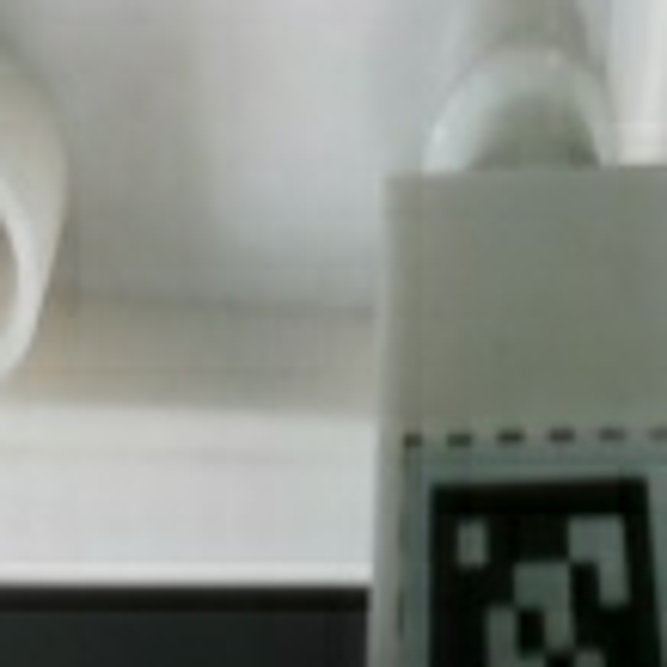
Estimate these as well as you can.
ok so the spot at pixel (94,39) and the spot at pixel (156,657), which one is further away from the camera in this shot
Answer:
The spot at pixel (156,657), I'd say.
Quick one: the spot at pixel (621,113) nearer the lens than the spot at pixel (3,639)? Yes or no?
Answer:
Yes
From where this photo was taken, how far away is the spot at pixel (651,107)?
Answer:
0.187 m from the camera.
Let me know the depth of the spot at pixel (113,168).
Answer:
Depth: 0.225 m.
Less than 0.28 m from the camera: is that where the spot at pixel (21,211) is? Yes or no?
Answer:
Yes
